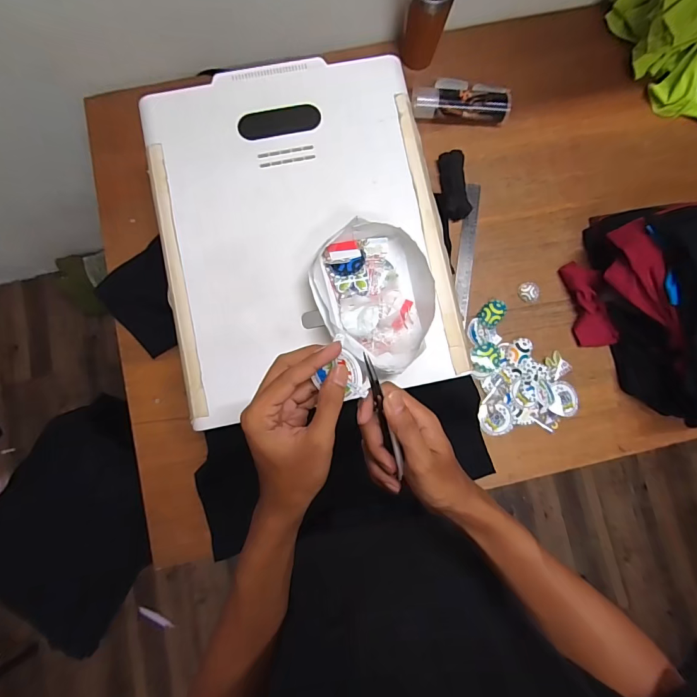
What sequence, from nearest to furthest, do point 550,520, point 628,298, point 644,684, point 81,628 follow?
point 644,684
point 628,298
point 81,628
point 550,520

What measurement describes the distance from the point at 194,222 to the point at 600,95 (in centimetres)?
84.3

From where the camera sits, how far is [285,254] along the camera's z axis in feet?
1.864

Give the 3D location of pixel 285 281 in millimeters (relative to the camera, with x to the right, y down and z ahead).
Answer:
(-90, -95, 565)

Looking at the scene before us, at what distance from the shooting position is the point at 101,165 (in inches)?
29.34

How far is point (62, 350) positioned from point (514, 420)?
1.615 metres

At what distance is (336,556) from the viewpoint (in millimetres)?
436

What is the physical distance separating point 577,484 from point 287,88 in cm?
157.0

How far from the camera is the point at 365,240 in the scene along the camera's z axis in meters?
0.563

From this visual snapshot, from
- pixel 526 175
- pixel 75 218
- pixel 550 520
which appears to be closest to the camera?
pixel 526 175

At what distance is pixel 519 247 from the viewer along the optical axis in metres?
0.765

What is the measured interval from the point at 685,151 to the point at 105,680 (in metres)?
2.244

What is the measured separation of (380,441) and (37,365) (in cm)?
167.1

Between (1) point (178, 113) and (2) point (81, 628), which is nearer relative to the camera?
(1) point (178, 113)

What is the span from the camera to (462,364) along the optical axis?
22.25 inches

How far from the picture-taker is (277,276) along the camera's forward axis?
1.859 ft

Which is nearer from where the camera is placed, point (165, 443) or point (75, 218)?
point (165, 443)

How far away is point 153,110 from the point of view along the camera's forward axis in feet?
1.920

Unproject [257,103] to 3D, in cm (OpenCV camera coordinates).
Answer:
(-13.7, -36.8, 59.9)

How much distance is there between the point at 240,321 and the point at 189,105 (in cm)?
33.3

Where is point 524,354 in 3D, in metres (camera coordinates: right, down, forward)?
(0.318, 0.011, 0.722)

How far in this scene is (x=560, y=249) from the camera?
0.766 m

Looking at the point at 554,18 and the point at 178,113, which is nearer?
the point at 178,113
